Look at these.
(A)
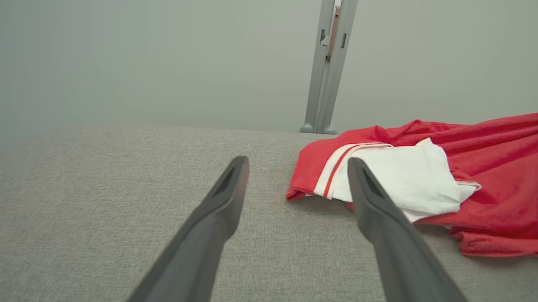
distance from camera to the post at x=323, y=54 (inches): 25.0
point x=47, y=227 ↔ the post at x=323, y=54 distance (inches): 24.4
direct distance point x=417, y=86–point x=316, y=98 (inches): 11.5
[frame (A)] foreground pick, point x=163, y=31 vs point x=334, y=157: point x=334, y=157
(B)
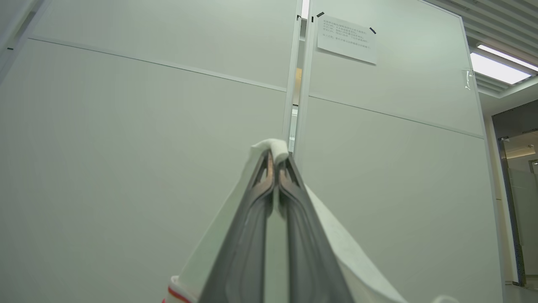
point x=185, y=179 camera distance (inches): 26.5
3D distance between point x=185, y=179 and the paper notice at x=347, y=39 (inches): 34.7
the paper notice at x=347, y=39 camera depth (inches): 35.7
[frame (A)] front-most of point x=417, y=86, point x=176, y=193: point x=176, y=193
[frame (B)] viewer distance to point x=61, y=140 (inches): 24.6
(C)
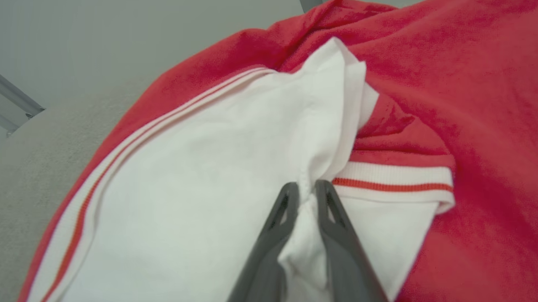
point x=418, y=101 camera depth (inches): 4.5
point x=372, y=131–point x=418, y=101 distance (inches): 1.0
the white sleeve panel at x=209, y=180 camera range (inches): 4.4
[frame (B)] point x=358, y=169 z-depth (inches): 30.9
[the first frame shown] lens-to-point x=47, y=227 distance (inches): 8.9
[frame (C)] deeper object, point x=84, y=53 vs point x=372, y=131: point x=84, y=53
